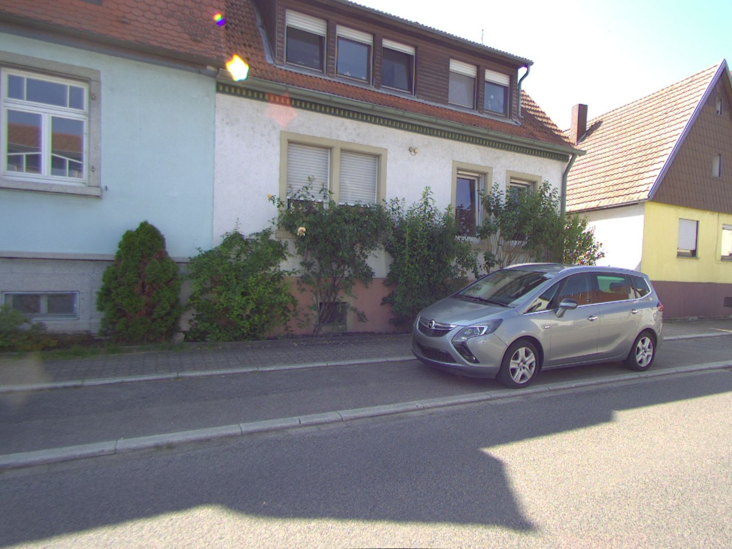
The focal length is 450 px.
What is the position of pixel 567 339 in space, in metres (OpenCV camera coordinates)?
(2.89, 0.89, 6.25)

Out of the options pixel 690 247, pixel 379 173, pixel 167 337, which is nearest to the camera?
pixel 167 337

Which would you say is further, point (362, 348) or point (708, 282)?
point (708, 282)

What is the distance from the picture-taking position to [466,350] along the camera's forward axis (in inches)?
223

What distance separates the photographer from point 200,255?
8166 millimetres

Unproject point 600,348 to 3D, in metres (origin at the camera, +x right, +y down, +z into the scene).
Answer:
(3.62, 1.09, 6.70)

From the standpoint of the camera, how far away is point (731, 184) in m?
15.4

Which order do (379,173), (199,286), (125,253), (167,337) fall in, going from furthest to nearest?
(379,173)
(199,286)
(167,337)
(125,253)

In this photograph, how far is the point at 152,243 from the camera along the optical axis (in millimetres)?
7303

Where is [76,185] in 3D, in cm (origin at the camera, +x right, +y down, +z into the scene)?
(-450, -133, 738)

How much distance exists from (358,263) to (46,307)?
17.0 feet

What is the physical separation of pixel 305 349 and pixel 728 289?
1633cm

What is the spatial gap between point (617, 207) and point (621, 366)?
29.1 feet

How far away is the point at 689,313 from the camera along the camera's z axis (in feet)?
47.5

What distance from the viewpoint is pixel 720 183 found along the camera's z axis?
48.9 ft

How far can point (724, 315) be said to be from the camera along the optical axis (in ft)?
47.4

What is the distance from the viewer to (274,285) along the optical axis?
335 inches

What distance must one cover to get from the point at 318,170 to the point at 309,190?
44cm

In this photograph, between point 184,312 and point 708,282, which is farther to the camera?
point 708,282

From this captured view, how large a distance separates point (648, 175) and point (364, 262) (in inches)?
391

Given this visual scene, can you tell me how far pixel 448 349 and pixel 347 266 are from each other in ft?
13.2

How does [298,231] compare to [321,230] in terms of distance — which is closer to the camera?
[298,231]

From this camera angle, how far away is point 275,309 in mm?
8205
